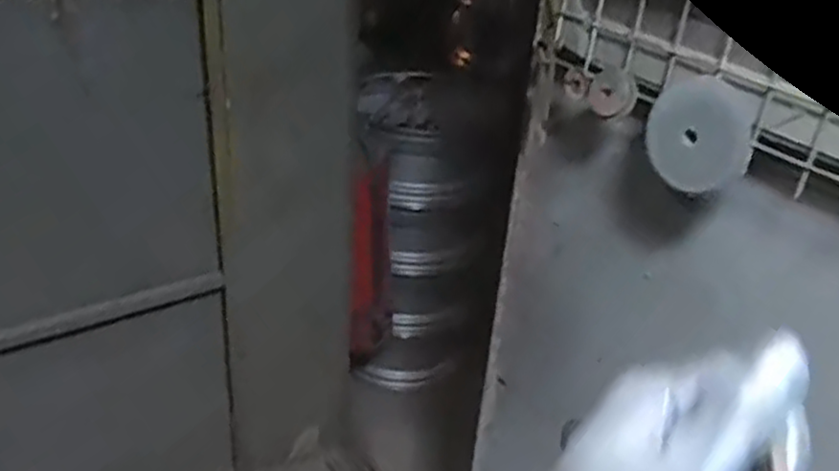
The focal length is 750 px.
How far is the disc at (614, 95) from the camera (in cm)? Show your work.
Opposite edges: (612, 65), (612, 117)
Actual size ≈ 5.4 cm
Apparent size = 117 - 65 = 52 px
Distance = focal length * actual size / apparent size = 750 * 5.4 / 52 = 77.9 cm
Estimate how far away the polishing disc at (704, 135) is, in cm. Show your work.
Opposite edges: (698, 75), (698, 195)
Actual size ≈ 11.4 cm
Apparent size = 195 - 75 = 120 px
Distance = focal length * actual size / apparent size = 750 * 11.4 / 120 = 71.2 cm
